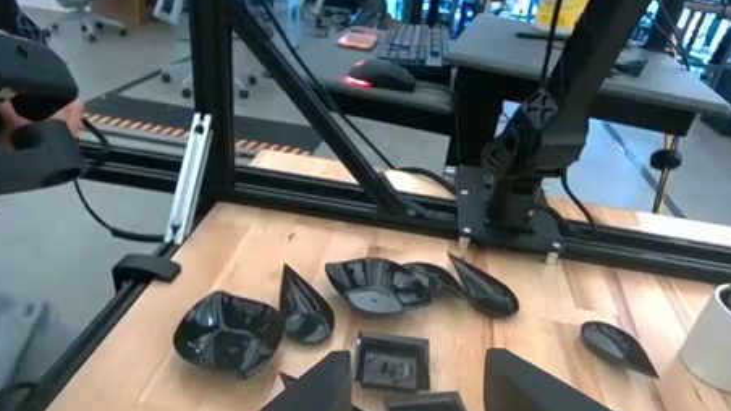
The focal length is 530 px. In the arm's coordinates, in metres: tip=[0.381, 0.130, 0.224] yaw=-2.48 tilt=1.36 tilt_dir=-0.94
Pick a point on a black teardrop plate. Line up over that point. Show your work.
Black teardrop plate: at (608, 342)
Where the gripper would land: below the picture
Error right in the picture ~ 0.242 m
Error up in the picture ~ 0.306 m
Picture right, in the arm's axes = (cos(yaw), sin(yaw)) = (cos(-2.48), sin(-2.48)) = (-0.789, -0.614)
Picture up, in the arm's axes = (-sin(yaw), cos(yaw)) = (0.614, -0.789)
Move = error right * picture right + error up * picture up = 0.242 * (-0.789, -0.614) + 0.306 * (0.614, -0.789) = (-0.003, -0.390) m
New position = tip + move = (0.381, 0.130) + (-0.003, -0.390) = (0.378, -0.260) m
Distance to move = sqrt((-0.003)**2 + (-0.390)**2) = 0.390 m
Lined up already (within 0.02 m)? 0.390 >= 0.02, so no
